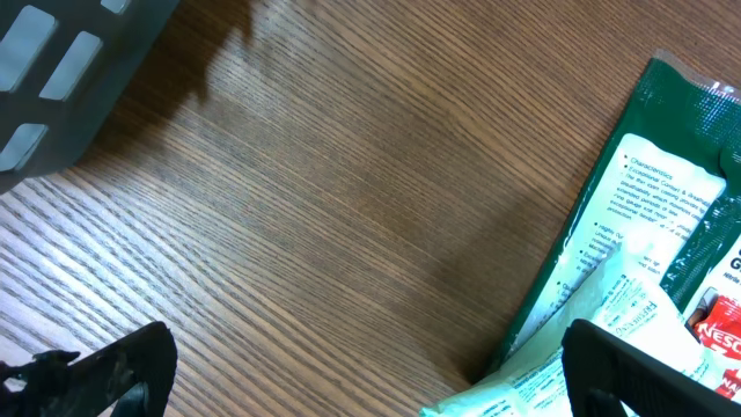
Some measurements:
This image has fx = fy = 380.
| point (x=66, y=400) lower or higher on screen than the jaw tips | lower |
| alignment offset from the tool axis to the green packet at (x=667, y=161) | right 14.1 centimetres; up 1.5 centimetres |
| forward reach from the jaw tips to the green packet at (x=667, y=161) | 9.9 centimetres |
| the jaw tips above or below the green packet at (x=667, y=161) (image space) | below |
